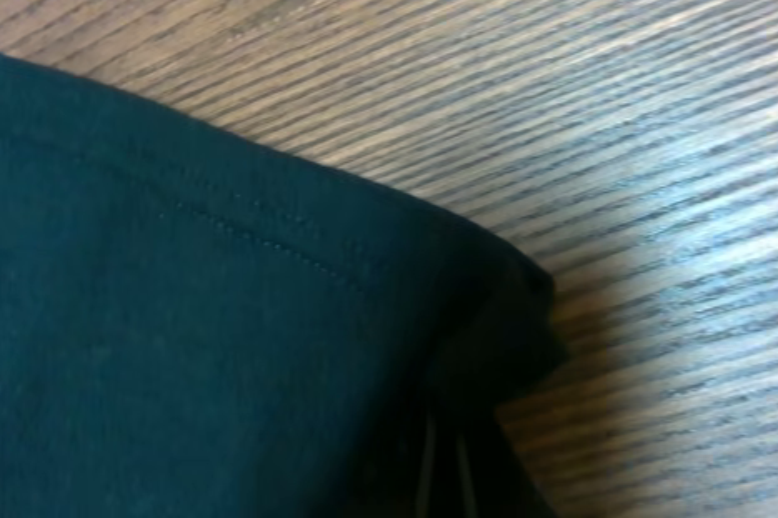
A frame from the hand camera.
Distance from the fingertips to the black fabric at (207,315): 53 mm.
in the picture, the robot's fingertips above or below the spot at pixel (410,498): Above.
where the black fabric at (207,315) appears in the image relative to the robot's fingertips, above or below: Above.
